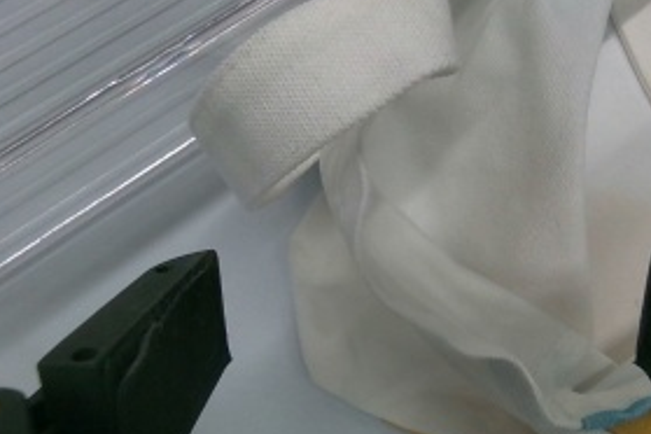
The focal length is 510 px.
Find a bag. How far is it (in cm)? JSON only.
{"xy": [479, 232], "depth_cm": 15.5}
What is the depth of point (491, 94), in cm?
14.6
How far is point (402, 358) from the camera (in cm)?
18.5
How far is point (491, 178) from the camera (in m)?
0.151
